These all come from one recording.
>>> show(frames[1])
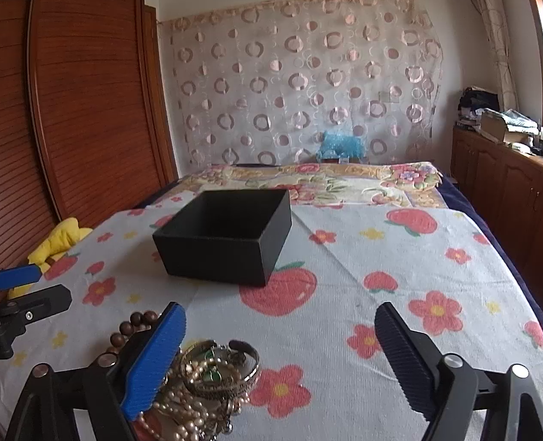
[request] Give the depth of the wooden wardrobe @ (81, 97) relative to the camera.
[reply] about 79.1 cm
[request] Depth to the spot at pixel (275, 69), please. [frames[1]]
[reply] about 187.0 cm
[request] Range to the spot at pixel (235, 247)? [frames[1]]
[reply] about 24.5 cm
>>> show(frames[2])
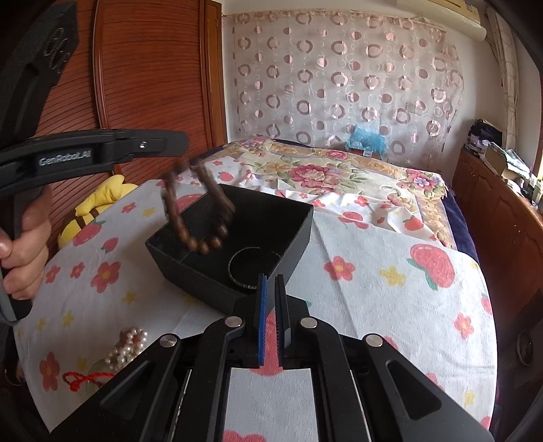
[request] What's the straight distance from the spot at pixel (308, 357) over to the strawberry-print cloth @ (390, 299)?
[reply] about 16.5 cm
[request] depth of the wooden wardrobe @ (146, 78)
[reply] about 67.0 cm
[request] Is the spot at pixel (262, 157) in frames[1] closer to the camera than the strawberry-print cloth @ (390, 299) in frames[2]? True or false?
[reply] false
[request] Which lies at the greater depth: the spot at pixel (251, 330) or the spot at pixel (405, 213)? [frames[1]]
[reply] the spot at pixel (405, 213)
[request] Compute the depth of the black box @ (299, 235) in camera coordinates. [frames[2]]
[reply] about 18.9 cm
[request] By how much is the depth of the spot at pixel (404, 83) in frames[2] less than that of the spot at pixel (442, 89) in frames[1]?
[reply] 40.4 cm
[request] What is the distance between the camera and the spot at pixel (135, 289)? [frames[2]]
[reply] about 20.0 cm
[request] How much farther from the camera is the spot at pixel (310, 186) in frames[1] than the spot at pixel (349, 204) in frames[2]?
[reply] 48.4 cm
